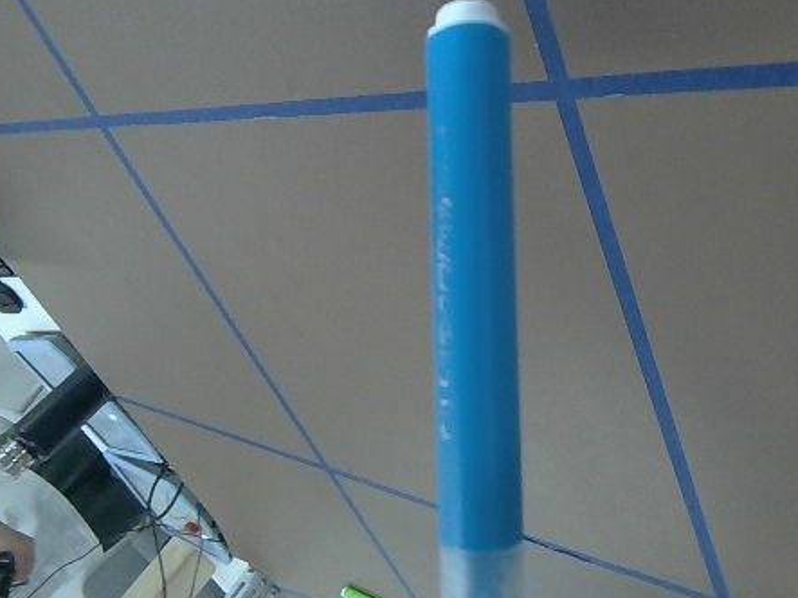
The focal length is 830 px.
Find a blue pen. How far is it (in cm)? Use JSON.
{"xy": [471, 326], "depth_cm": 14.0}
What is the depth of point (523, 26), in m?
0.361
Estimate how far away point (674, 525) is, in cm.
55.6
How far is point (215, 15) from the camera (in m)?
0.470
